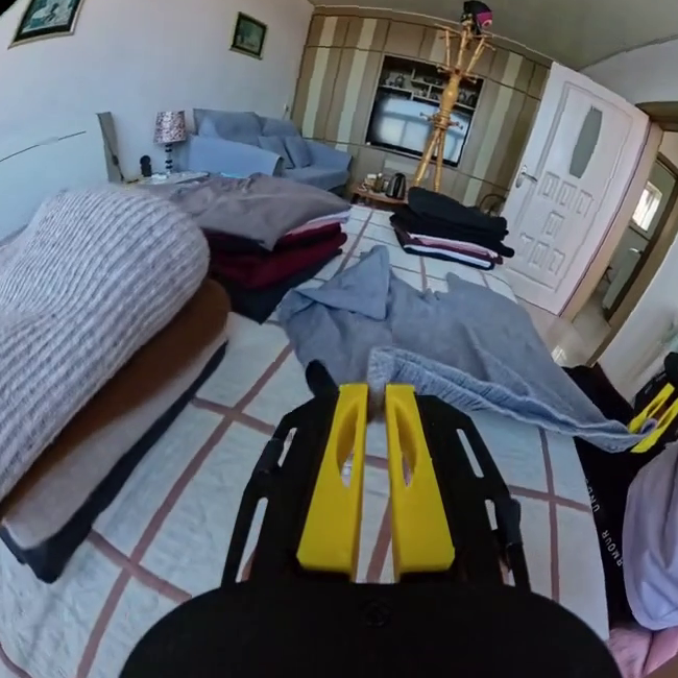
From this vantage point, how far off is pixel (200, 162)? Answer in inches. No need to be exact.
84
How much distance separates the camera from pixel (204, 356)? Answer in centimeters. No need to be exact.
38
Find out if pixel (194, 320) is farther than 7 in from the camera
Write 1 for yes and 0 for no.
1
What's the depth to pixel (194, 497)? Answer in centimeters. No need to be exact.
26
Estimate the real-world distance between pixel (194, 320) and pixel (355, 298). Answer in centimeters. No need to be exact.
31
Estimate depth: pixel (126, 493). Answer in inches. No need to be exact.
10
